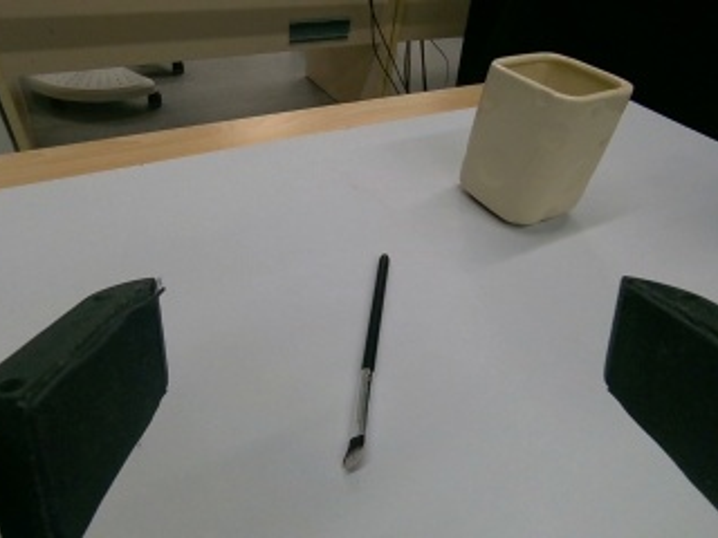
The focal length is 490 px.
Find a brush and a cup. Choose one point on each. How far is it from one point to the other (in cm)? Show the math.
Brush: at (366, 357), depth ≈ 27.0 cm
Cup: at (544, 135), depth ≈ 32.9 cm
Gap in the image plane ≈ 18.7 cm
Depth gap = 32.9 − 27.0 = 5.9 cm
Distance = √(gap in the image plane² + depth gap²) = √(18.7² + 5.9²) = 19.6 cm
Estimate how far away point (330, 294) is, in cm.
31.1
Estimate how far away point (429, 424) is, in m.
0.247
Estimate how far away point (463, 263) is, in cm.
34.6
